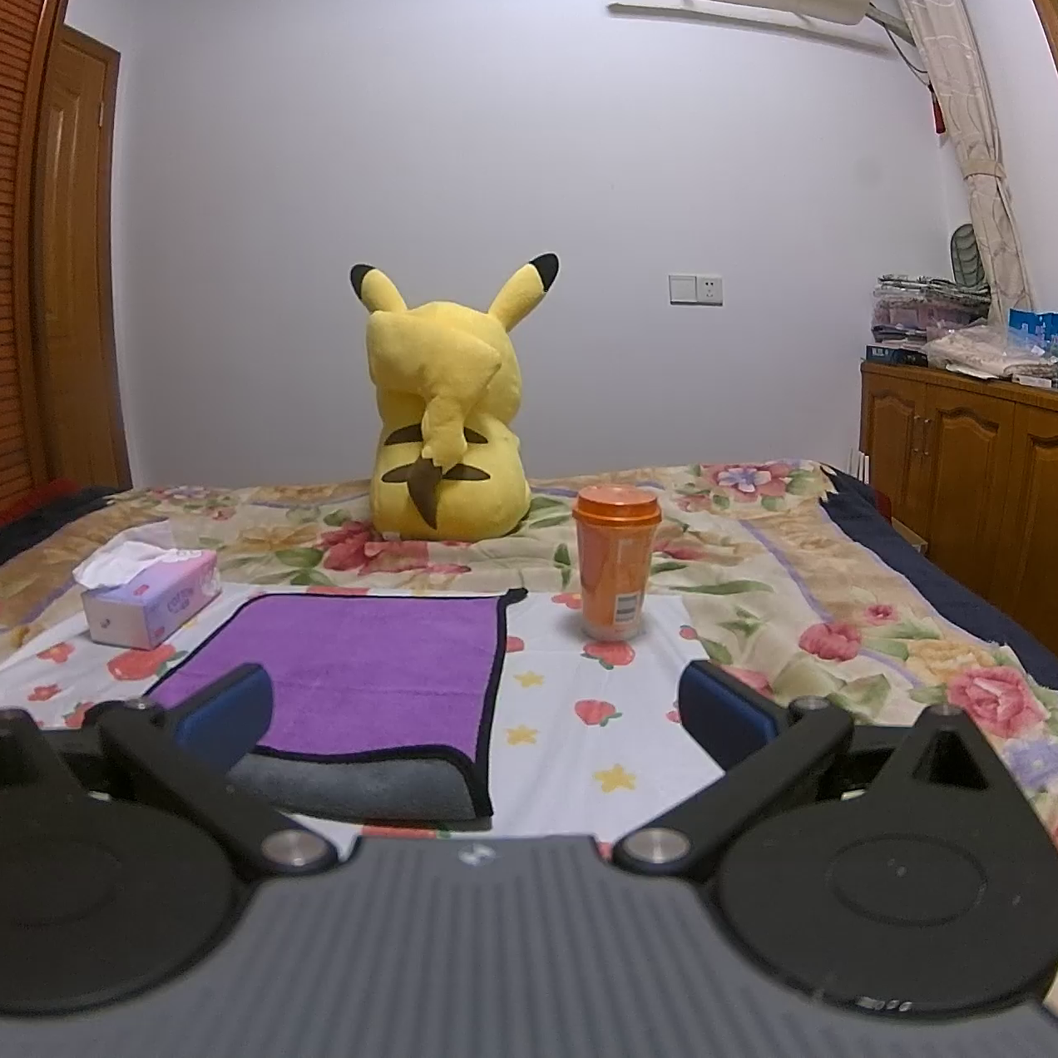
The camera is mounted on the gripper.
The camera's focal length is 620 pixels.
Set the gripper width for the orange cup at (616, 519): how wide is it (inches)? 2.5
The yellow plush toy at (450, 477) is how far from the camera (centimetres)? 86.1
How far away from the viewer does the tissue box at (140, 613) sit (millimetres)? 532
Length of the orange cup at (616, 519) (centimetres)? 14.3
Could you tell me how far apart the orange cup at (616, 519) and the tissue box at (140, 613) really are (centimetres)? 45.6
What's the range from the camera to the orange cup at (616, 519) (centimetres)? 52.0
